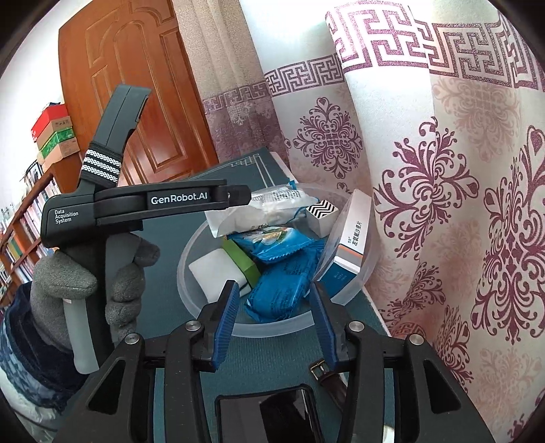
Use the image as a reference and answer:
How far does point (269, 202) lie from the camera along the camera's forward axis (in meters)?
0.228

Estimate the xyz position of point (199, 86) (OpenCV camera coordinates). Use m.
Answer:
(-0.209, -0.408, 0.462)

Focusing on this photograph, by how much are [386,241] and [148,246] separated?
17.8 cm

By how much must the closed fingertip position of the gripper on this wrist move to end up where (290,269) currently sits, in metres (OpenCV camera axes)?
(0.014, -0.002, 0.059)

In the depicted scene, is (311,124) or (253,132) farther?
(253,132)

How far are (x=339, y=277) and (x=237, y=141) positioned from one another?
1.835 ft

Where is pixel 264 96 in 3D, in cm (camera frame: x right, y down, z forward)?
(-2.4, -37.4, 49.6)

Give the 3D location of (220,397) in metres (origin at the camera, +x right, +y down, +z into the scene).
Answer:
(-0.042, 0.130, 0.122)

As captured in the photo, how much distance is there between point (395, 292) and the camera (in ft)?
0.574

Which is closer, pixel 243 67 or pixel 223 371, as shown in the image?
pixel 223 371

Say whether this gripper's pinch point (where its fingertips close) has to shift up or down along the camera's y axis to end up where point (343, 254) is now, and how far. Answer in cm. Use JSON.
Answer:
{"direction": "up", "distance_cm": 2.1}

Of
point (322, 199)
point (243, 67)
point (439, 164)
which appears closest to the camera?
point (439, 164)

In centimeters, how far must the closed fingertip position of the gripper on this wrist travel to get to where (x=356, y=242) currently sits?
6.8

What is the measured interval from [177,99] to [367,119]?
0.962m

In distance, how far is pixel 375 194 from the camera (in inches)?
5.57

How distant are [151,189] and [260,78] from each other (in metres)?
0.539

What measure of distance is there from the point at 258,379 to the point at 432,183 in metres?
0.199

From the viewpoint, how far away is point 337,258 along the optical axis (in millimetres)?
134

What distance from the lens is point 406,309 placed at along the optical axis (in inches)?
9.87

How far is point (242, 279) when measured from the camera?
0.196 m

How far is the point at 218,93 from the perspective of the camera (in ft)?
1.586

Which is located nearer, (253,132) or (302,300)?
(302,300)

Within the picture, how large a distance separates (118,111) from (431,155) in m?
0.206

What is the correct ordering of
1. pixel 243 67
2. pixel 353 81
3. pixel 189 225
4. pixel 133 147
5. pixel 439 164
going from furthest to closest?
pixel 133 147
pixel 243 67
pixel 189 225
pixel 439 164
pixel 353 81

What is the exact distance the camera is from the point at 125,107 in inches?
3.66

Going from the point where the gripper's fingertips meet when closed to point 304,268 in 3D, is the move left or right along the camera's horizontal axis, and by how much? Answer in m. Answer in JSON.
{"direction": "right", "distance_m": 0.027}

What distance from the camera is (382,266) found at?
6.51 inches
